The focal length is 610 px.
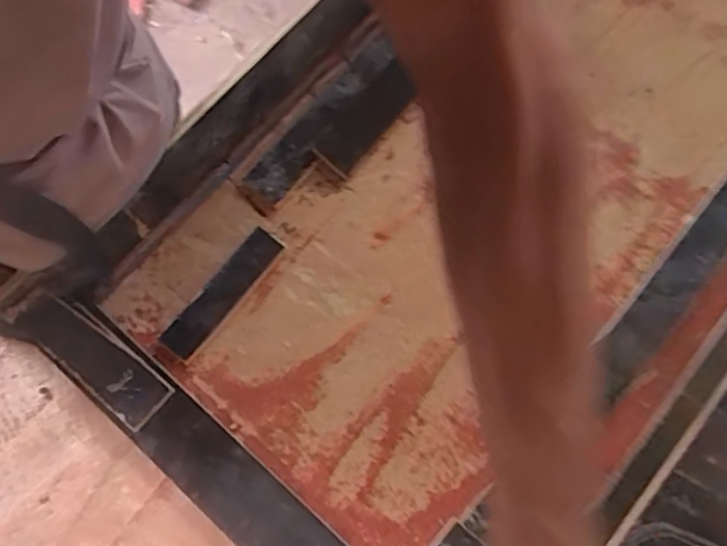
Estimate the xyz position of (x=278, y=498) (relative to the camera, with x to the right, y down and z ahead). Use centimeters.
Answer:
(-9.9, 26.2, 71.4)

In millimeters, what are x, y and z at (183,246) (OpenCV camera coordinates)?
(-234, -34, 796)

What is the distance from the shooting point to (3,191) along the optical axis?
1.485ft

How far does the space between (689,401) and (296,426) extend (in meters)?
0.468

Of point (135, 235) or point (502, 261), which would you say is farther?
point (135, 235)

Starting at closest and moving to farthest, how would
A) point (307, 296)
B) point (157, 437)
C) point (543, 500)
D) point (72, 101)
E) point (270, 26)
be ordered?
point (543, 500) → point (72, 101) → point (157, 437) → point (307, 296) → point (270, 26)

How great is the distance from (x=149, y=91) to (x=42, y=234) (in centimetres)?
14.8

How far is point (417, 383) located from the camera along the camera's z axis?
2.496 ft

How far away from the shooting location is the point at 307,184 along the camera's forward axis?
0.824 metres

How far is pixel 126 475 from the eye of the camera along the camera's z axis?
720 mm

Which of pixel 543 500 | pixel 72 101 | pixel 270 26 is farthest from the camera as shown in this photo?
pixel 270 26

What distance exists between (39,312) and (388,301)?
0.401 metres

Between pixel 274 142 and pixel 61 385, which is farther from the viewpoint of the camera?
pixel 274 142

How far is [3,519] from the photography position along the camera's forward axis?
0.703 m

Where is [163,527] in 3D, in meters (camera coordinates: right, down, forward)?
(-0.230, 0.293, 0.706)

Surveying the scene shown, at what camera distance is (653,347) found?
751mm

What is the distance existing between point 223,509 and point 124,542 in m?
0.119

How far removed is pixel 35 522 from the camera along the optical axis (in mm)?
702

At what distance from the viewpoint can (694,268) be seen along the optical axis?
767mm

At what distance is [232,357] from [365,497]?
231mm

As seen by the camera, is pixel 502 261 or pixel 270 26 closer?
pixel 502 261

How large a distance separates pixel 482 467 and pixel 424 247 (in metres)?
0.279

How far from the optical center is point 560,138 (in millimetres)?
245
